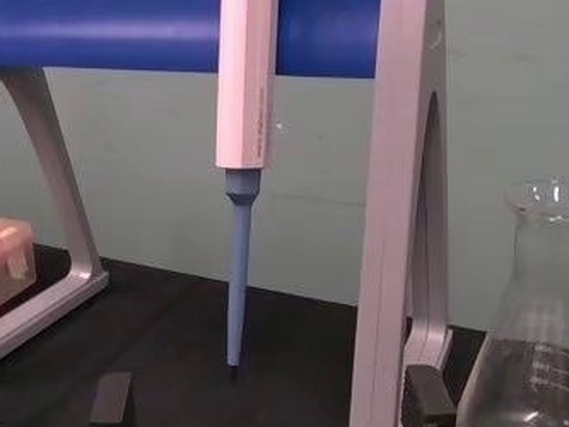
closer: point 272,69 or point 48,175: Point 272,69
closer: point 180,306 or point 16,198: Point 180,306
closer: point 344,386 or point 4,304: Point 344,386
point 272,69 ↔ point 366,327 distance: 0.130 metres
point 366,327 camera depth: 0.325 metres
distance between point 4,304 and point 48,175: 0.120 metres
real distance point 16,198 to point 344,386: 0.781 metres
